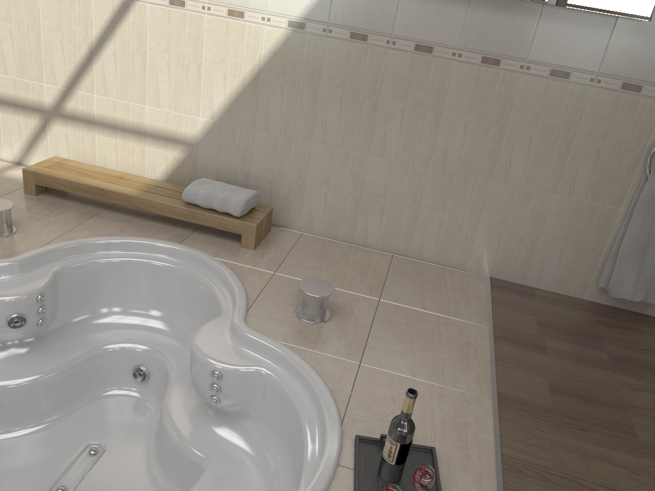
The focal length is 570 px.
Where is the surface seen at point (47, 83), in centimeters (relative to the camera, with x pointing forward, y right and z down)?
(308, -152, -88)

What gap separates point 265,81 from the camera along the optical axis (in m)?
2.80

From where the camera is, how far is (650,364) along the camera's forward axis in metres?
2.42

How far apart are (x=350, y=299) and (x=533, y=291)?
39.3 inches

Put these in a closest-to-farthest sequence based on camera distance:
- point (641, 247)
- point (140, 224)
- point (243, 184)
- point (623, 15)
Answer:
point (623, 15), point (641, 247), point (140, 224), point (243, 184)

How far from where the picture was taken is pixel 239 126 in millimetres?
2927

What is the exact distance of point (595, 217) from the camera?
2698 mm

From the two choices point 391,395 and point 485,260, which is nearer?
point 391,395

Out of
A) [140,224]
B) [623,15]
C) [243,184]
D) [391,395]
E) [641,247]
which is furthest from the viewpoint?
[243,184]

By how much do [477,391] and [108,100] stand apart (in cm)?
237

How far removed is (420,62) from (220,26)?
98 cm

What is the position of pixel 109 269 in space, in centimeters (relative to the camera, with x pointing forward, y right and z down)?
(264, -102, 11)

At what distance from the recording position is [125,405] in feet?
8.59

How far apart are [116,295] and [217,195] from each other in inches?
26.8

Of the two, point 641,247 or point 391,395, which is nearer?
point 391,395

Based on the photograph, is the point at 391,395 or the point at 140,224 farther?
the point at 140,224

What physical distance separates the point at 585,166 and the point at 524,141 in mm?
299

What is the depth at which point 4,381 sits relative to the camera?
7.56 ft

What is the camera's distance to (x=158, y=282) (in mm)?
2705

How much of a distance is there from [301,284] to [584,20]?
1.62 m

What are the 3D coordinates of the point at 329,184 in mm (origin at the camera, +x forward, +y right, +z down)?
(2940, 12, -317)

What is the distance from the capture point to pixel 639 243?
2.62 meters

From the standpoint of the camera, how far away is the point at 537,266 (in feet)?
9.38
